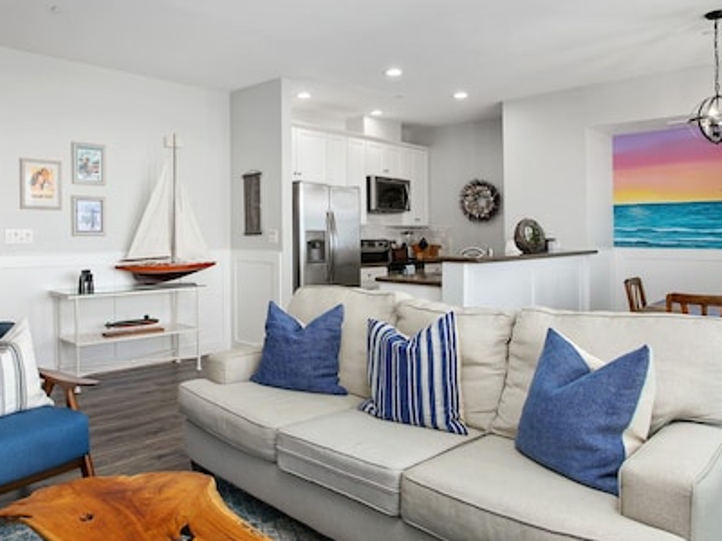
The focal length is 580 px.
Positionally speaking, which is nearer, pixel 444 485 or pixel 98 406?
pixel 444 485

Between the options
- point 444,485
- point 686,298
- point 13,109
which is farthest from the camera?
point 13,109

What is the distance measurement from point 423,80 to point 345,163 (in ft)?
4.61

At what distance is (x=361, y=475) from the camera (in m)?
2.00

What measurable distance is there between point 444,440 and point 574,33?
11.6 feet

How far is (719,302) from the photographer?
11.6 ft

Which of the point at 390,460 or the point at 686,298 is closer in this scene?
the point at 390,460

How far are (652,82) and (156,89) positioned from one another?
15.1ft

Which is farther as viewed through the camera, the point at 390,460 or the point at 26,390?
the point at 26,390

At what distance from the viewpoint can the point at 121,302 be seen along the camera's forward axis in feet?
17.1

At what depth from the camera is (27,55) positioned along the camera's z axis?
444 centimetres

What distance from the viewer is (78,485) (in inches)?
70.0

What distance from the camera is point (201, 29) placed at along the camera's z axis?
4.07 m

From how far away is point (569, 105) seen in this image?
614 cm

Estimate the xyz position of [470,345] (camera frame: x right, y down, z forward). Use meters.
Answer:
(0.43, 0.30, 2.43)

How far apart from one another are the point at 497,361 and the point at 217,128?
4388 millimetres

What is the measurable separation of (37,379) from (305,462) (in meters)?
1.35

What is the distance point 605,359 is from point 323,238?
404cm

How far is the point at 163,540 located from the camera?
4.88 ft

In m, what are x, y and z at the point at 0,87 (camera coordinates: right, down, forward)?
(-2.87, -1.46, 4.30)

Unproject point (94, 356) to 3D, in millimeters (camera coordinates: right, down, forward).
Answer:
(-2386, 769, 4992)

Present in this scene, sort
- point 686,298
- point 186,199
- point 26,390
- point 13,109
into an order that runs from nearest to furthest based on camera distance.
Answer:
point 26,390
point 686,298
point 13,109
point 186,199

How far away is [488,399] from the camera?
93.2 inches
